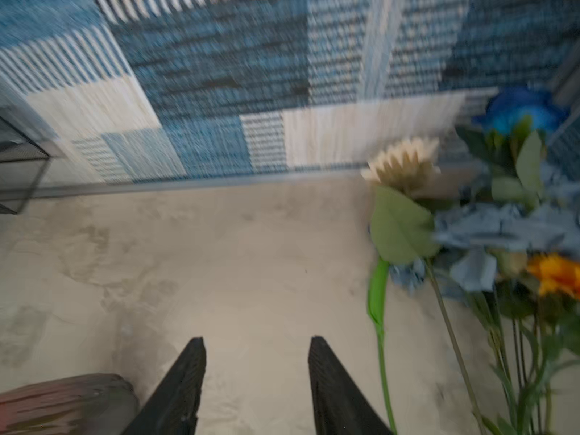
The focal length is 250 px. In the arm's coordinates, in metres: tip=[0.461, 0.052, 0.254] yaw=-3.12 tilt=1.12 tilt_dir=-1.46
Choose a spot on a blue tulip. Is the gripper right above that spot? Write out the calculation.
Blue tulip: at (518, 102)
Where the gripper would land: (293, 392)
Offset right in the image: about 0.269 m
Offset up in the image: about 0.225 m
Image right, in the arm's axes = (cos(yaw), sin(yaw)) = (cos(-3.12), sin(-3.12)) = (-1.000, -0.022)
Image up, in the arm's axes = (-sin(yaw), cos(yaw)) = (0.022, -1.000)
Move = offset right * image right + offset up * image up = 0.269 * (-1.000, -0.022) + 0.225 * (0.022, -1.000) = (-0.264, -0.231) m
Target = tip + move = (0.461, 0.052) + (-0.264, -0.231) = (0.197, -0.179) m
Length of the move = sqrt((-0.264)^2 + (-0.231)^2) = 0.351 m
Lined up (within 0.02 m)? 0.351 >= 0.02, so no
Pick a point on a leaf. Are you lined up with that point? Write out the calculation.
Leaf: at (402, 221)
Where the gripper would land: (293, 392)
Offset right in the image: about 0.146 m
Offset up in the image: about 0.148 m
Image right, in the arm's axes = (cos(yaw), sin(yaw)) = (cos(-3.12), sin(-3.12)) = (-1.000, -0.022)
Image up, in the arm's axes = (-sin(yaw), cos(yaw)) = (0.022, -1.000)
Move = offset right * image right + offset up * image up = 0.146 * (-1.000, -0.022) + 0.148 * (0.022, -1.000) = (-0.143, -0.151) m
Target = tip + move = (0.461, 0.052) + (-0.143, -0.151) = (0.318, -0.099) m
Length of the move = sqrt((-0.143)^2 + (-0.151)^2) = 0.208 m
Lined up (within 0.02 m)? 0.208 >= 0.02, so no
